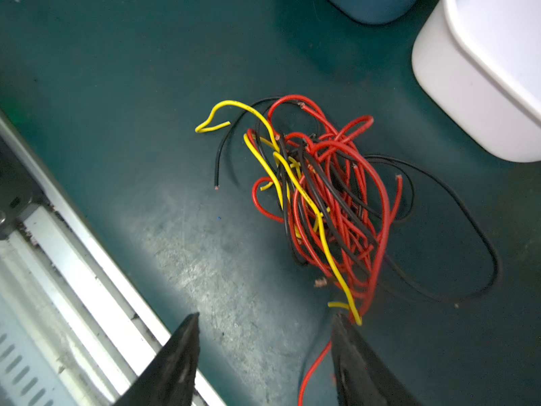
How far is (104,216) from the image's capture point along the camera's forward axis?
204mm

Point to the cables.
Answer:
(326, 196)

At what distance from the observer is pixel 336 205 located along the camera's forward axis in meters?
0.164

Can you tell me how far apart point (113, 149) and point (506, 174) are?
354 millimetres

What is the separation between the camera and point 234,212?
0.664ft

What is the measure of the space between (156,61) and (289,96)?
136mm

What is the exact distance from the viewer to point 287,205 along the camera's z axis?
0.549 ft

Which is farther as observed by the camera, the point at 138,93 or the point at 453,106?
the point at 138,93

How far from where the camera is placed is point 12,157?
203 millimetres

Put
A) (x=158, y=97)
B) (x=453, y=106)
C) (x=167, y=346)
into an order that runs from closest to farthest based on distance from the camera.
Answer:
(x=167, y=346)
(x=453, y=106)
(x=158, y=97)

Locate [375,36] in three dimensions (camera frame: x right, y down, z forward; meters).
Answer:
(0.099, -0.149, 0.215)

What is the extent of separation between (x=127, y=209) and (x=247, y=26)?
200 millimetres

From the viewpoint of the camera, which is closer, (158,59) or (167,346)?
(167,346)

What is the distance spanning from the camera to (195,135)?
209 millimetres

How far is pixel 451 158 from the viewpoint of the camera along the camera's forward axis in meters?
0.204

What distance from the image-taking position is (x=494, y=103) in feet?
0.528

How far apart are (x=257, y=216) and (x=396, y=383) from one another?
0.149 meters

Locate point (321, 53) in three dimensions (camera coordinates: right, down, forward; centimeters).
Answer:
(4.8, -13.3, 21.4)
